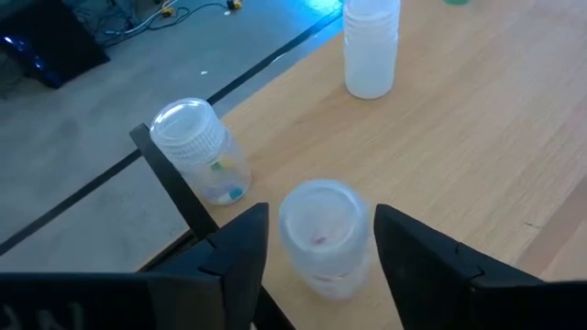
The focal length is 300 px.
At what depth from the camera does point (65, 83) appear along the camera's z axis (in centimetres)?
214.5

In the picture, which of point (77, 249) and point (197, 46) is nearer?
point (77, 249)

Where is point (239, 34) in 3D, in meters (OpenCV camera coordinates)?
(-0.390, -0.925, 2.050)

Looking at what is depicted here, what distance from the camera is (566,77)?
0.616ft

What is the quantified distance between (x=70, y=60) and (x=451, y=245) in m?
2.843

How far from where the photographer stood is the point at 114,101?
6.241 feet

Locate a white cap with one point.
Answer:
[321, 233]

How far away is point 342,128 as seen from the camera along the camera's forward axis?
0.198 meters

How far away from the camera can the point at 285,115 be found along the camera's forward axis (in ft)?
0.699

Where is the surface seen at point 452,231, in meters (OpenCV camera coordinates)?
(0.079, 0.032, 0.149)

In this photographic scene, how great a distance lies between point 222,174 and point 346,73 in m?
0.110

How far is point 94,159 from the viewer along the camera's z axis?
1632 mm

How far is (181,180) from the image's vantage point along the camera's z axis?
153 mm

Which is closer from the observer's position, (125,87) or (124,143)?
(124,143)

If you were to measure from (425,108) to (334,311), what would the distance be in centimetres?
13.7

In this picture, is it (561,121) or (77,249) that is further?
(77,249)

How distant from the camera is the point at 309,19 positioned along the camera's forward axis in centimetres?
201.4

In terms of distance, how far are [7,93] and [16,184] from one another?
108.9 centimetres
